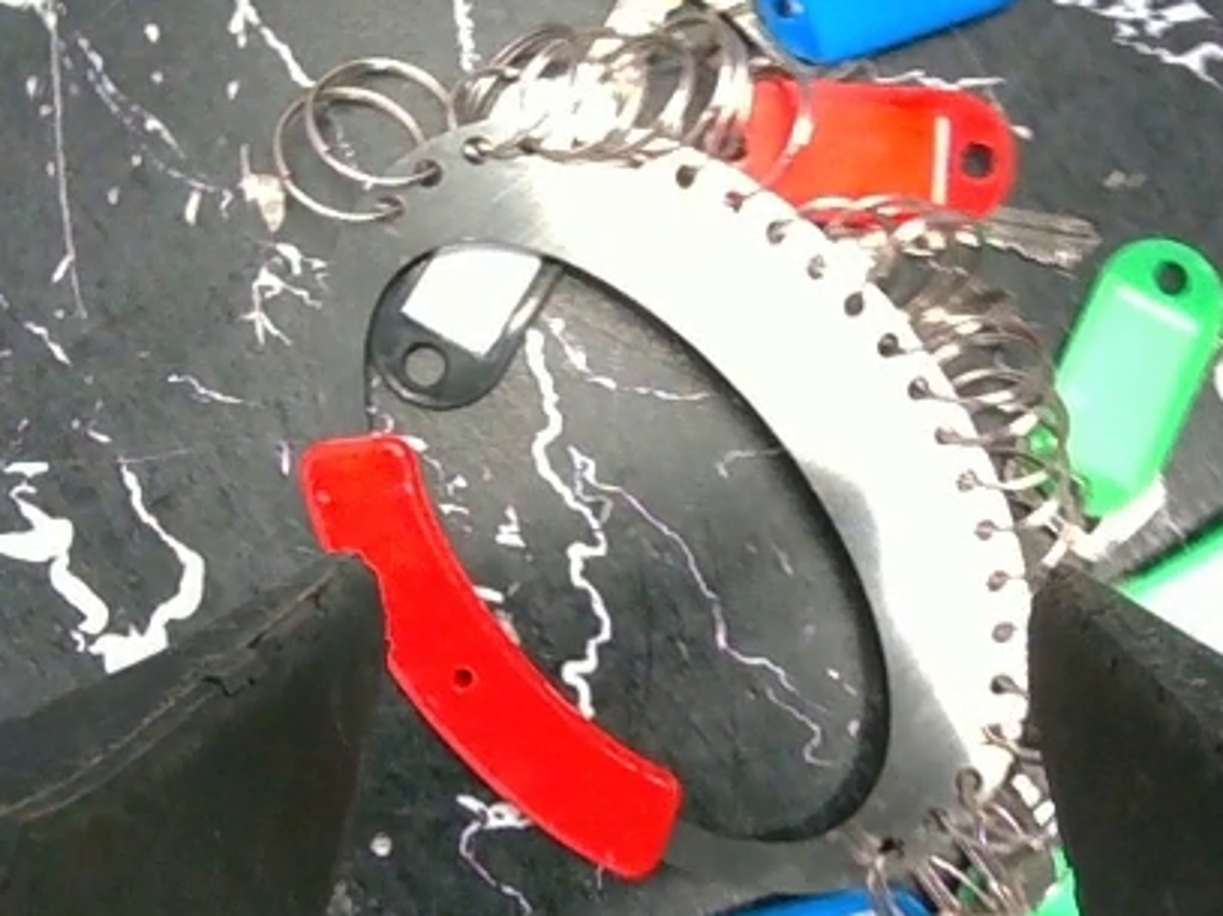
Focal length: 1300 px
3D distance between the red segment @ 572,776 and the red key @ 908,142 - 4 inches
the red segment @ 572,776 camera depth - 8 inches
